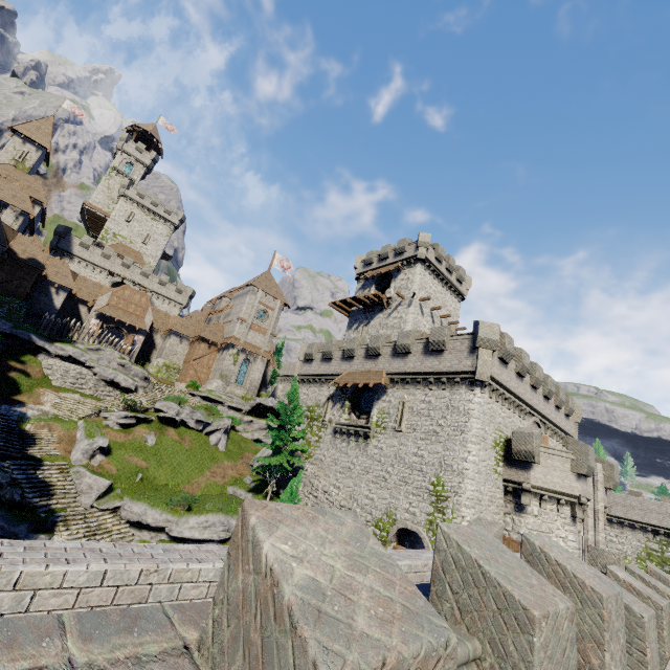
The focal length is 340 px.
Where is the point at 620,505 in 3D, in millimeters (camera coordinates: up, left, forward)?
(-20201, -33876, 39781)

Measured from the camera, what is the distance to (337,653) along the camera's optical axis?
1785mm

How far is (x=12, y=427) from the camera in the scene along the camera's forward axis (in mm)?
22891

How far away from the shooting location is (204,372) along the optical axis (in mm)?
45344

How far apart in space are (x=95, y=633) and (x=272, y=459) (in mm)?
25709

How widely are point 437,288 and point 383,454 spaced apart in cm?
2268

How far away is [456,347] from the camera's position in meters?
23.4

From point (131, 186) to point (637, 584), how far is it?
3075 inches

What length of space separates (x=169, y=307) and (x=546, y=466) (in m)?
59.6

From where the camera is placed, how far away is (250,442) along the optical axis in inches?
1538

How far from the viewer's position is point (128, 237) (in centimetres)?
6131

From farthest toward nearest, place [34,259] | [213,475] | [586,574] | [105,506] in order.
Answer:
[34,259] > [213,475] > [105,506] > [586,574]

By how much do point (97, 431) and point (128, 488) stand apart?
5235 millimetres

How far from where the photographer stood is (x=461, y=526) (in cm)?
477

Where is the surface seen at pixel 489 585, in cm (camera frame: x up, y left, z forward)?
(-284, -175, 379)

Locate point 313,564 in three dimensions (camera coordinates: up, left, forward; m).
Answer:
(-1.62, 0.15, 2.36)

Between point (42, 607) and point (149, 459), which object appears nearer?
point (42, 607)

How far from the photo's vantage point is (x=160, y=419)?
31312 mm

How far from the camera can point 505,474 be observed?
22328 millimetres

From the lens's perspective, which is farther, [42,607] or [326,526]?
[42,607]

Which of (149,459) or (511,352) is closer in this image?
(511,352)

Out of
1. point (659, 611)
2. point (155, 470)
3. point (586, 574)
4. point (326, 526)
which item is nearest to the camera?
point (326, 526)

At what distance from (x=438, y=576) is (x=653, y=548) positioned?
5135 cm
